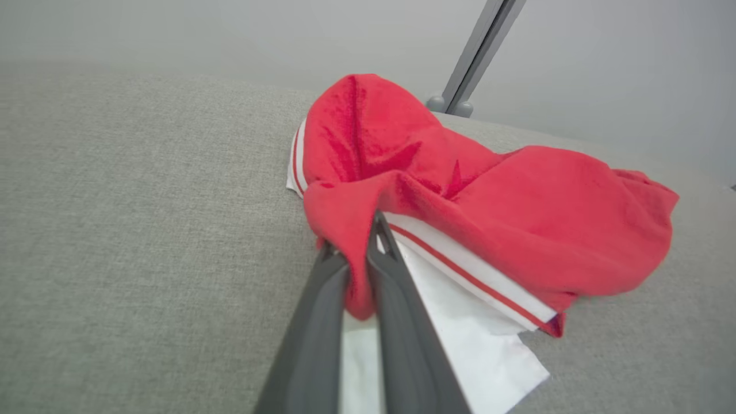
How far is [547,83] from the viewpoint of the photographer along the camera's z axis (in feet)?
1.944

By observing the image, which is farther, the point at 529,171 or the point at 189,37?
the point at 189,37

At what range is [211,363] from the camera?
0.421 ft

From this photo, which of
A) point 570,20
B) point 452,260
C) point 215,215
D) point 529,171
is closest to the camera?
point 452,260

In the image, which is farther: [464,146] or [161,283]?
[464,146]

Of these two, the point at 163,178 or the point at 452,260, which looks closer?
the point at 452,260

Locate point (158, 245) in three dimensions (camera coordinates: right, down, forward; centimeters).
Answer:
(-12.0, 2.7, 15.8)

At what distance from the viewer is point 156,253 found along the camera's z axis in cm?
15.5

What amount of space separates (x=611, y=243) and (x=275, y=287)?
8.80 inches

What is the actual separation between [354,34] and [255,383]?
55.3 cm

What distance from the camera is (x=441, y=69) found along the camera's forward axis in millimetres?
570

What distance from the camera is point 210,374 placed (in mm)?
126

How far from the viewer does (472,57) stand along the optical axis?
55.8 cm

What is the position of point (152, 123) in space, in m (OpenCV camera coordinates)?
(-0.176, -0.061, 0.224)

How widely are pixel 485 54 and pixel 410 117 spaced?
1.532ft

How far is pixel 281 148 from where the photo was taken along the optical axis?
231mm

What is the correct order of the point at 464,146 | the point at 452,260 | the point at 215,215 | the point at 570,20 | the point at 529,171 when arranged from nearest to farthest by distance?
1. the point at 452,260
2. the point at 215,215
3. the point at 529,171
4. the point at 464,146
5. the point at 570,20

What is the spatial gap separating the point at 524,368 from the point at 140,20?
0.736 m

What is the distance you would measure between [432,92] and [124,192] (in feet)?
1.880

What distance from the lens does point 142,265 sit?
149mm

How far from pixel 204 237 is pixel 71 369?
0.266ft

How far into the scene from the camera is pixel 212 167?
20.3cm

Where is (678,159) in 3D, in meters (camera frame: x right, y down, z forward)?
(0.885, -0.111, 0.750)
